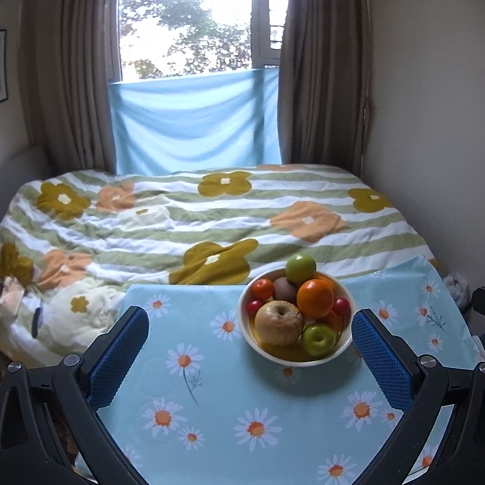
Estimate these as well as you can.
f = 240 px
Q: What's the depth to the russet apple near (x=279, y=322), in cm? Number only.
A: 31.8
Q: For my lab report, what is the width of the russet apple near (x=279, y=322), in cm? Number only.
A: 7.1
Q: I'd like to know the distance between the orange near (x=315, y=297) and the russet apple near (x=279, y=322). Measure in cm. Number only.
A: 6.3
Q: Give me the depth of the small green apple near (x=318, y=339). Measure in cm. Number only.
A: 31.5
